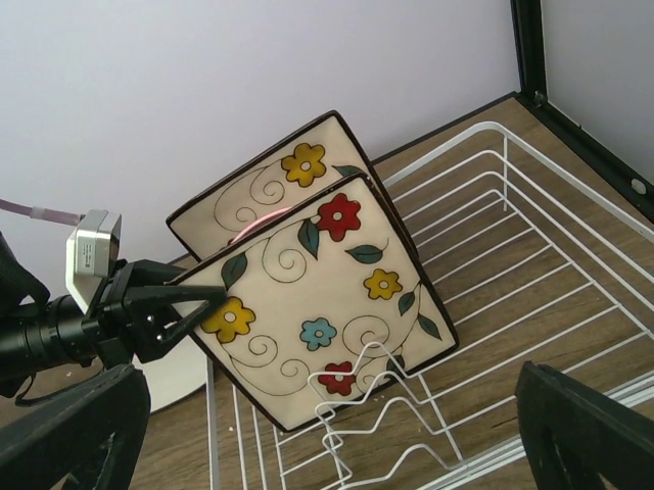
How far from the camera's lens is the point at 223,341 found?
0.379 metres

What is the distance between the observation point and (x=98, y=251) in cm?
29.9

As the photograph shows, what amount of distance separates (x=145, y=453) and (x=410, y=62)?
68.3 centimetres

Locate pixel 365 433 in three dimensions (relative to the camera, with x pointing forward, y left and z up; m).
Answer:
(0.385, -0.039, -0.183)

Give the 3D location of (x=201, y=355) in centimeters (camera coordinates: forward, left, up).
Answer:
(56.9, 17.6, -15.9)

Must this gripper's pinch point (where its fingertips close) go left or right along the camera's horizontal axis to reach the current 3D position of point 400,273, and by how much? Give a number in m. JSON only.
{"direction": "right", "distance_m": 0.066}

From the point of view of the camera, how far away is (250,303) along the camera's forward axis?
367mm

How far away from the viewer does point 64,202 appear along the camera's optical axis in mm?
705

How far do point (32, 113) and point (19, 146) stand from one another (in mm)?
67

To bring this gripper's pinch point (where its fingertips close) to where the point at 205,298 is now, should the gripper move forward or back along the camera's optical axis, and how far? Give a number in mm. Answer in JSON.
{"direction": "forward", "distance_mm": 253}

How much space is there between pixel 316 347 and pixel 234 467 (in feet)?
0.647

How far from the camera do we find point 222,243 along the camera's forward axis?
0.441 meters

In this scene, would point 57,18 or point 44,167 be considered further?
point 44,167

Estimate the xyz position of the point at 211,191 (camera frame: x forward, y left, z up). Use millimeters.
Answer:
(402, 115, 54)

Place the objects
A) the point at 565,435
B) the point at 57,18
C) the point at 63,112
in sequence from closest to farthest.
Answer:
the point at 565,435 → the point at 57,18 → the point at 63,112

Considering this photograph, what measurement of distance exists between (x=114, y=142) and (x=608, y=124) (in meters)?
0.723

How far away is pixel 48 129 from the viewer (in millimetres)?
612

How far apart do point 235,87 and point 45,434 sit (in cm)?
61.5

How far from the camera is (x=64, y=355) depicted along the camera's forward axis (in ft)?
1.061

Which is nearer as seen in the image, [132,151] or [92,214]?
[92,214]

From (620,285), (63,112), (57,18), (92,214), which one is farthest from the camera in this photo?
(63,112)

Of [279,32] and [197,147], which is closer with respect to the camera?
[279,32]

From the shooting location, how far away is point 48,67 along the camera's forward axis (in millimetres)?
553

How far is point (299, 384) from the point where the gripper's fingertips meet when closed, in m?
0.333

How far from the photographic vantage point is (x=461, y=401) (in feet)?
1.285

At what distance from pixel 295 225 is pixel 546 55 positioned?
52.8 cm

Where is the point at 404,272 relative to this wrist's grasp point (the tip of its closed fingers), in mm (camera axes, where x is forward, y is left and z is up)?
(264, -70, 10)
